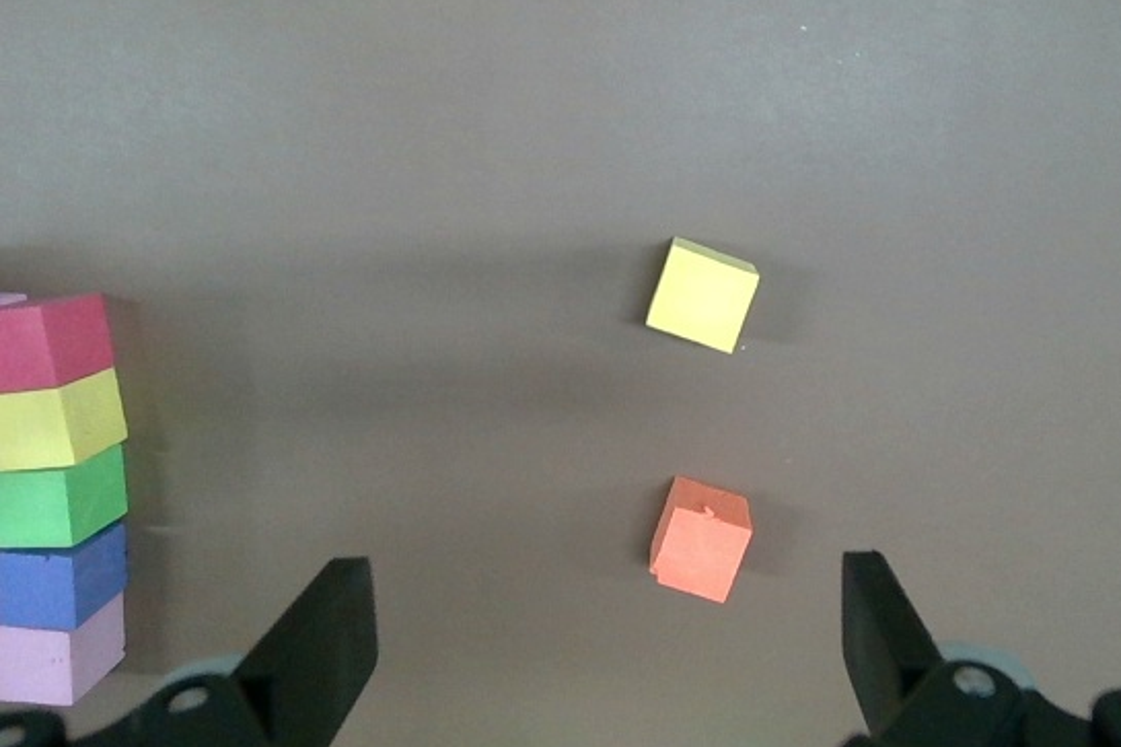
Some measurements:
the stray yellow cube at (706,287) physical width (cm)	6.2
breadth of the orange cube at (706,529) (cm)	6.5
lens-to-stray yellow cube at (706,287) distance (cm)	54.3
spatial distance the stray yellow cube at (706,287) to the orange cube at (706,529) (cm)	17.7
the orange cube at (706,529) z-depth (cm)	57.0
